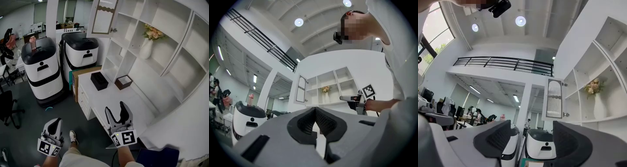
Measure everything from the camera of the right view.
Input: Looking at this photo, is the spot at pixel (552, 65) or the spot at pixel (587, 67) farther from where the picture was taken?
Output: The spot at pixel (552, 65).
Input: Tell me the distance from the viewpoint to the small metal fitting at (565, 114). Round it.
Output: ~0.7 m.
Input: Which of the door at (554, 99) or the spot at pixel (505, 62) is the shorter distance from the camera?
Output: The door at (554, 99).
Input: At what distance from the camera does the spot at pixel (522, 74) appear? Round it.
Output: ~2.3 m.
